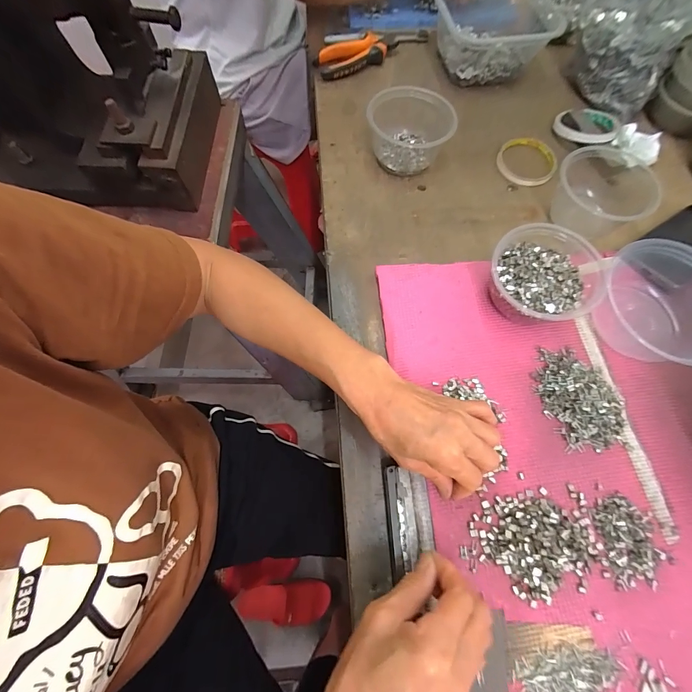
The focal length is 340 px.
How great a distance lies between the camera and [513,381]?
0.366 m

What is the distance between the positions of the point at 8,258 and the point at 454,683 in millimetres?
346

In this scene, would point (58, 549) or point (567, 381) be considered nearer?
point (58, 549)

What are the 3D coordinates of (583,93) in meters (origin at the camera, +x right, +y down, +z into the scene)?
(0.380, -0.403, 0.542)

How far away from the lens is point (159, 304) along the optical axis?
0.276m

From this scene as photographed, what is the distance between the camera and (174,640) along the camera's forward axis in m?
0.435

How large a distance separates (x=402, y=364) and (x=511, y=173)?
0.336m

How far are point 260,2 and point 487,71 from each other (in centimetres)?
42.5

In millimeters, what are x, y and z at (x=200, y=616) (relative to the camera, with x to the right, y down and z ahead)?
(-199, 372, 469)

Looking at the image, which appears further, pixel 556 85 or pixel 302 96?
pixel 302 96

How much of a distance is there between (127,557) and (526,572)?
323 mm

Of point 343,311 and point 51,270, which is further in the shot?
point 343,311

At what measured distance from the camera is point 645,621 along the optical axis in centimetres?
28.7

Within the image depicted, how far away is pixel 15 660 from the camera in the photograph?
0.190 metres

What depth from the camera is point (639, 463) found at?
1.099ft

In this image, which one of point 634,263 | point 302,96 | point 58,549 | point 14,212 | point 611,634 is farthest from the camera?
point 302,96

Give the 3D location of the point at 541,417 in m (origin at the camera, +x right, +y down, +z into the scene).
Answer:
(0.202, 0.074, 0.352)

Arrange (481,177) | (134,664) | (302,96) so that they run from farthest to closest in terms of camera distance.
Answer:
(302,96)
(481,177)
(134,664)

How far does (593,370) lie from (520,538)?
190 mm

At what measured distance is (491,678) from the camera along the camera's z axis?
0.897ft

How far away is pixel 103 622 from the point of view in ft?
0.762

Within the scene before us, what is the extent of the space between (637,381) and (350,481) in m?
0.325

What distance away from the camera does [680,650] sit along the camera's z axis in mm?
280
